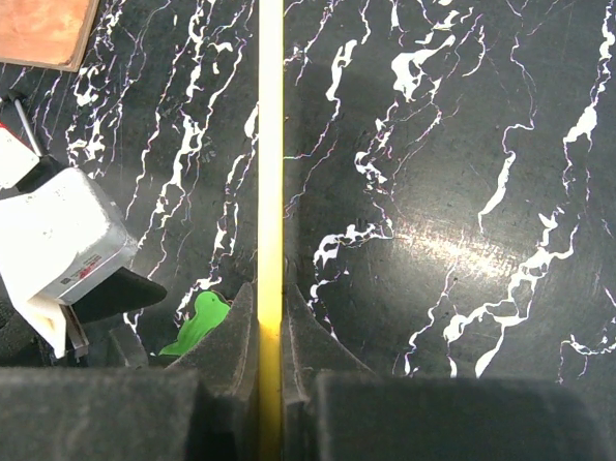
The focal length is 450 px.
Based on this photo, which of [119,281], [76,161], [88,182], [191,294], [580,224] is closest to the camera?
[88,182]

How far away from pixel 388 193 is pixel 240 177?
0.399ft

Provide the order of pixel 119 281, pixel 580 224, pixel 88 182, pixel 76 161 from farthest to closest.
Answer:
1. pixel 76 161
2. pixel 580 224
3. pixel 119 281
4. pixel 88 182

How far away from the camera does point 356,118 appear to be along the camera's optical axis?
355 millimetres

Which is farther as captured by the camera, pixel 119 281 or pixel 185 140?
pixel 185 140

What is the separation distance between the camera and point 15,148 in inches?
6.58

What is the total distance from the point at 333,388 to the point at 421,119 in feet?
1.087

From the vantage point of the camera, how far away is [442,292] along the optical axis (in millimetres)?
324

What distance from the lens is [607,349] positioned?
29.6 cm

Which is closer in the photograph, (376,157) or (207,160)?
(376,157)

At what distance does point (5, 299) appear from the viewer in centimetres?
21.1

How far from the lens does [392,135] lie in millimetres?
346

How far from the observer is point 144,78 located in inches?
16.14

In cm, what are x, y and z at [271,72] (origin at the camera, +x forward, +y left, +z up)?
(10.6, 0.9, 3.7)

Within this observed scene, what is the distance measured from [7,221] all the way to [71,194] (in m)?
0.027

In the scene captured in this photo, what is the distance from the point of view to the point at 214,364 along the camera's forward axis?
80 millimetres

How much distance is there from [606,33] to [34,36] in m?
0.498

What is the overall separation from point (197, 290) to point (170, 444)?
0.350m

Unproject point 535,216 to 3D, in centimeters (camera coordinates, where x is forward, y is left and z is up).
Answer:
(31.6, -15.4, 0.9)

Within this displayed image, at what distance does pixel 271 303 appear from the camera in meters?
0.107

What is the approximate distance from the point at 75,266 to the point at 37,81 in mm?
374

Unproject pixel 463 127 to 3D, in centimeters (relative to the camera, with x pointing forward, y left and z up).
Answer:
(33.5, -11.2, 7.5)
